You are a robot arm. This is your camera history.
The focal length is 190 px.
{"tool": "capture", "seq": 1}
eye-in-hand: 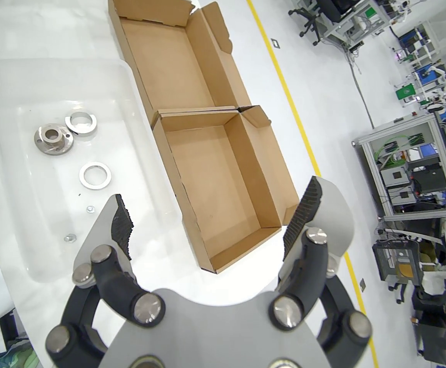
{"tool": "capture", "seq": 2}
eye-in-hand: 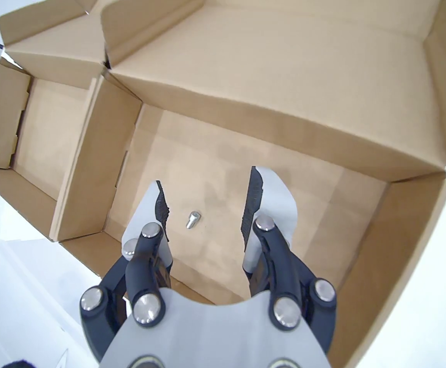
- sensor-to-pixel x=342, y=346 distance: 13.7cm
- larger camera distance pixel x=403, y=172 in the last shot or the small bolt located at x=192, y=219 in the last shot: the small bolt located at x=192, y=219 in the last shot
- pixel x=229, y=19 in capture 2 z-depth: 23.5cm
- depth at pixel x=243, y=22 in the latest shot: 22.8cm
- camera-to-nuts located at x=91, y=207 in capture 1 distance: 31.6cm
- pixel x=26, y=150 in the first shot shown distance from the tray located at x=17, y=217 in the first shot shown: 10.9cm
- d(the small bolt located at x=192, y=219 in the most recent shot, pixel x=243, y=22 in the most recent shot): 26.0cm
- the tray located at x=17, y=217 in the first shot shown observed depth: 26.1cm
